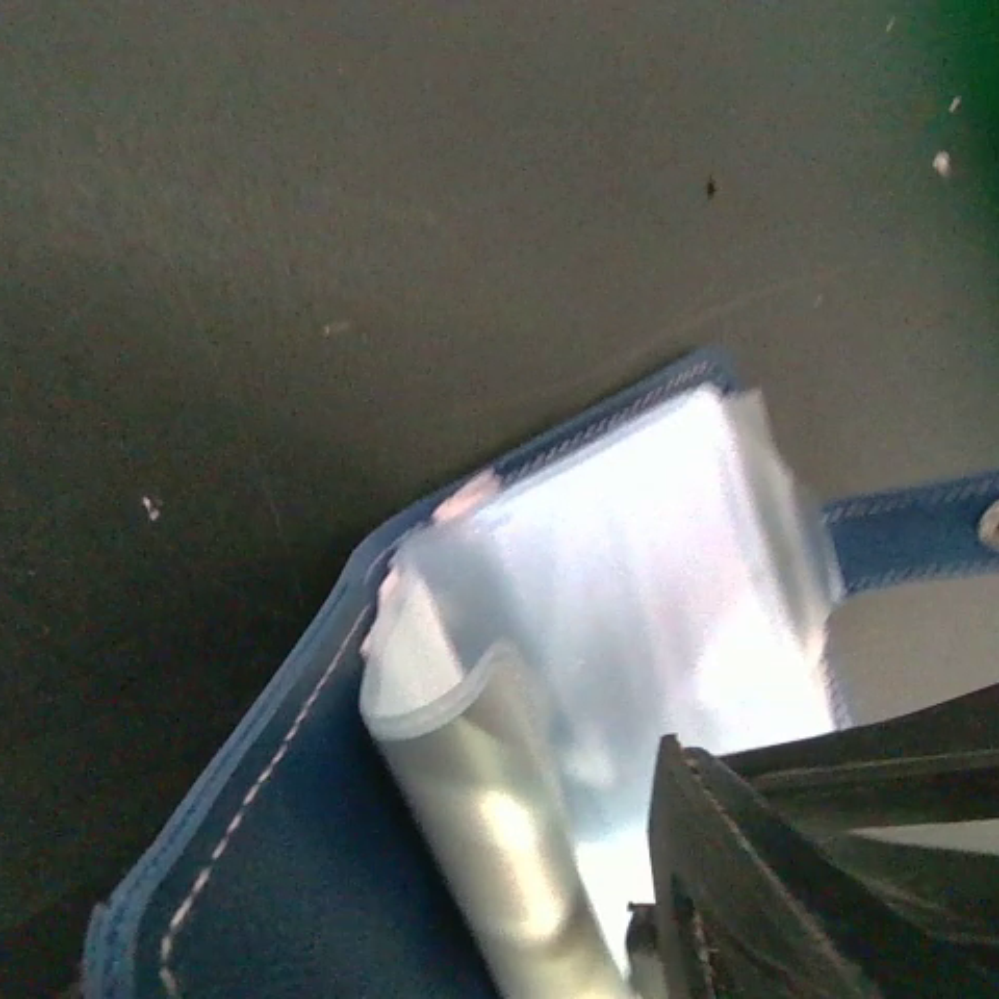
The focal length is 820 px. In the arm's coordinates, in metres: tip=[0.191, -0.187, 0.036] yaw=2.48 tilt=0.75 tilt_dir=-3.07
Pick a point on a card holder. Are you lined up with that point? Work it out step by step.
Card holder: at (284, 833)
Where the gripper would land if lowered straight down: (450, 775)
Offset right in the picture ~ -0.022 m
Offset up in the picture ~ -0.003 m
Picture right, in the arm's axes = (cos(yaw), sin(yaw)) = (cos(2.48), sin(2.48)) = (-0.789, 0.614)
Picture up, in the arm's axes = (-sin(yaw), cos(yaw)) = (-0.614, -0.789)
Move = offset right * picture right + offset up * picture up = -0.022 * (-0.789, 0.614) + (-0.003) * (-0.614, -0.789) = (0.019, -0.011) m
Goal = tip + move = (0.191, -0.187) + (0.019, -0.011) = (0.210, -0.198) m
Length of the move = sqrt(0.019**2 + (-0.011)**2) = 0.022 m
Lined up (within 0.02 m)? 0.022 >= 0.02, so no
